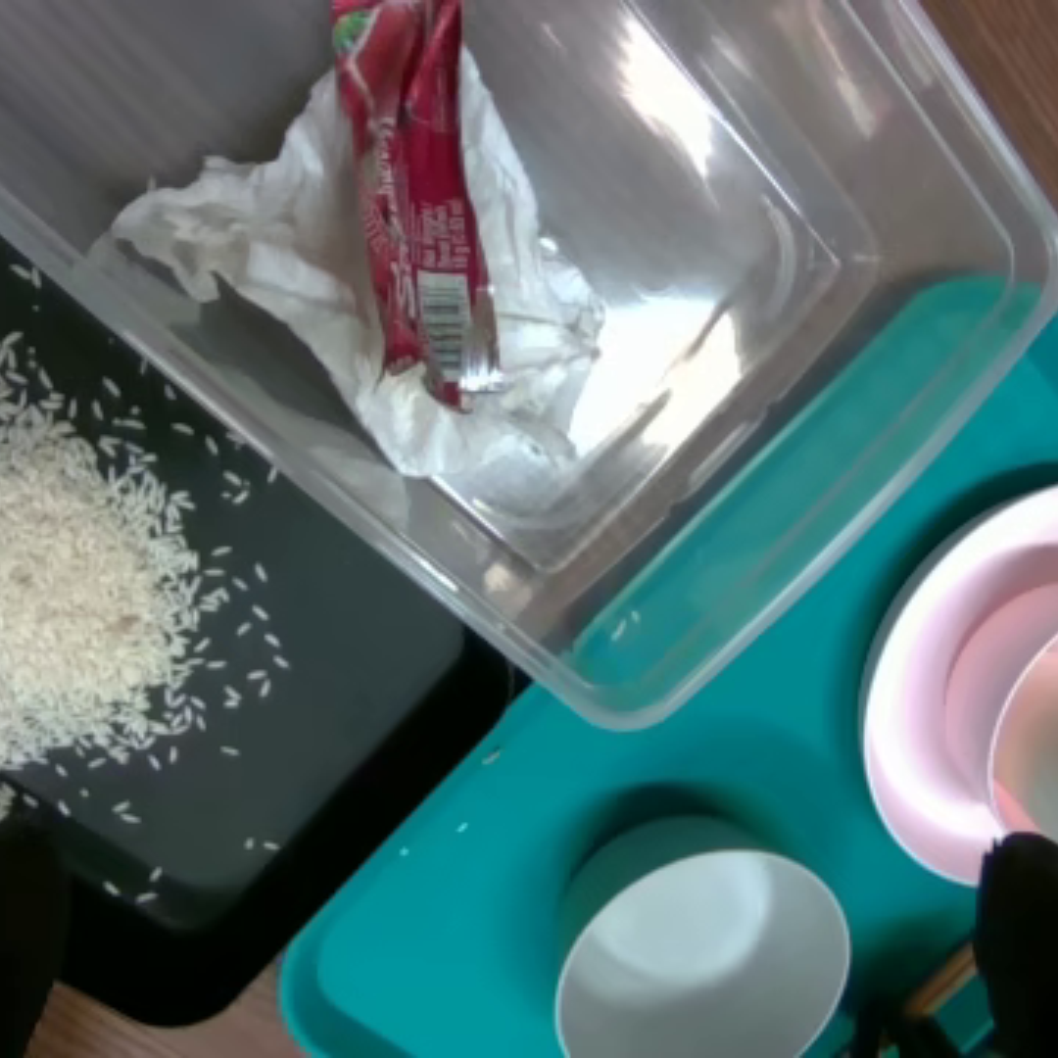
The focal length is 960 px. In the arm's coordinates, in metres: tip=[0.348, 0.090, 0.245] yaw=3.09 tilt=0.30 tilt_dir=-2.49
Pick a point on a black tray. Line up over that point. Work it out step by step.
Black tray: at (166, 956)
Going straight down, the gripper lands at: (366, 463)
Offset right in the image ≈ -0.080 m
Offset up in the image ≈ -0.192 m
Image right, in the arm's axes = (cos(yaw), sin(yaw)) = (cos(3.09), sin(3.09)) = (-0.999, 0.052)
Image up, in the arm's axes = (-sin(yaw), cos(yaw)) = (-0.052, -0.999)
Move = offset right × image right + offset up × image up = -0.080 × (-0.999, 0.052) + (-0.192) × (-0.052, -0.999) = (0.090, 0.188) m
Target = tip + move = (0.348, 0.090) + (0.090, 0.188) = (0.438, 0.278) m
Distance to move = √(0.090² + 0.188²) = 0.208 m
Lined up already (within 0.02 m)? 0.208 ≥ 0.02, so no
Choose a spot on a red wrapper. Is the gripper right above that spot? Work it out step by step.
Red wrapper: at (409, 72)
Going straight down, the gripper lands at: (366, 463)
Offset right in the image ≈ 0.015 m
Offset up in the image ≈ 0.112 m
Image right, in the arm's axes = (cos(yaw), sin(yaw)) = (cos(3.09), sin(3.09)) = (-0.999, 0.052)
Image up, in the arm's axes = (-sin(yaw), cos(yaw)) = (-0.052, -0.999)
Move = offset right × image right + offset up × image up = 0.015 × (-0.999, 0.052) + 0.112 × (-0.052, -0.999) = (-0.021, -0.111) m
Target = tip + move = (0.348, 0.090) + (-0.021, -0.111) = (0.327, -0.021) m
Distance to move = √((-0.021)² + (-0.111)²) = 0.113 m
Lined up (within 0.02 m)? 0.113 ≥ 0.02, so no
